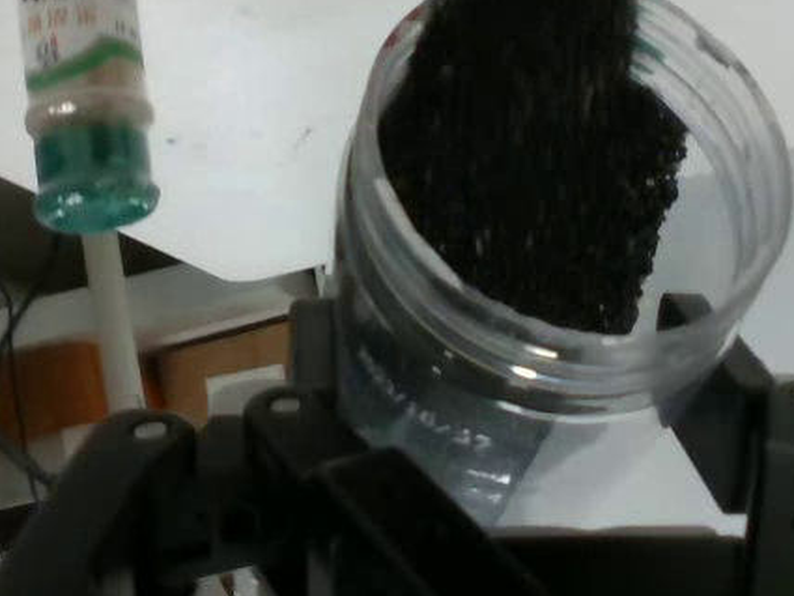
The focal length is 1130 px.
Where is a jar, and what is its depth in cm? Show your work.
Location: (88, 120)
Endpoints: (24, 58), (141, 47)
Size in pixels = sqrt((141 - 24)^2 + (58 - 47)^2) = 118 px
True size: about 3.5 cm
Distance from the camera = focal length * true size / size in pixels = 1130 * 3.5 / 118 = 33.5 cm
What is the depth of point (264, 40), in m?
0.47
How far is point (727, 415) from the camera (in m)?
0.16
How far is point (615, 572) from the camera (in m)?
0.11
